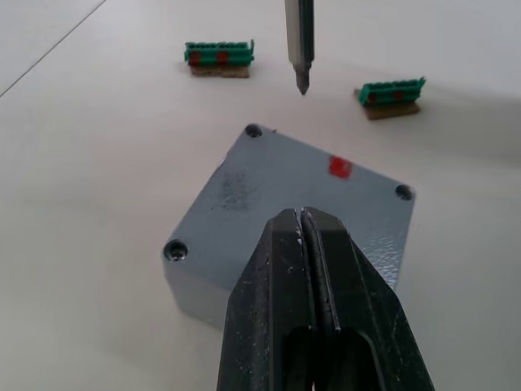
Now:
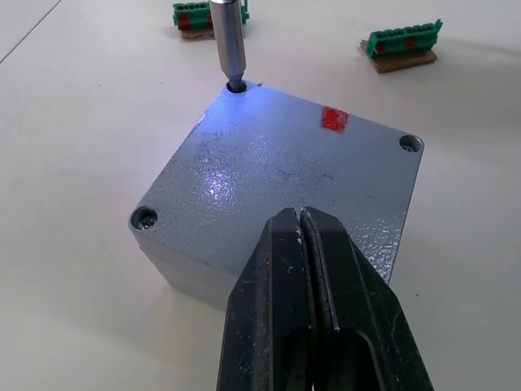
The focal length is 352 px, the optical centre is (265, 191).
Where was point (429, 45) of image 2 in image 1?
[413, 98]
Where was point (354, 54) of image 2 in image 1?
[348, 100]
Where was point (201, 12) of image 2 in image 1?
[211, 52]
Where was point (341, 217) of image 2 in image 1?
hidden
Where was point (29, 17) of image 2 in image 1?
[45, 41]
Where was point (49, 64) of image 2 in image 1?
[64, 88]
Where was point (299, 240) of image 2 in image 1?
on the gripper
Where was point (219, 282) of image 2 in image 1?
hidden
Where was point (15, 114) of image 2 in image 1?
[29, 134]
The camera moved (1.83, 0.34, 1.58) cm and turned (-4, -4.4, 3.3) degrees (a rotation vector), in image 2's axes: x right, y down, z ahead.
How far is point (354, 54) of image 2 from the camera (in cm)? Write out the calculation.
In image 1: (348, 100)
Lens distortion: small
With the camera's turn undone = (348, 100) rotated by (4, 4.4, -3.3) degrees = (373, 65)
Disparity in x = 373 - 354 = 19 px
Pixels from centre = 373 - 265 = 108 px
Depth = (focal length * move right - pixels from centre * move ahead) / disparity = (352 * 1.83 - 108 * 1.58) / 19 = (644.16 - 170.64) / 19 = 473.52 / 19 = 24.9 cm
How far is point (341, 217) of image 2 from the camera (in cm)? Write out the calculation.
In image 1: hidden, so can't triangulate
Depth ≈ 10.7 cm
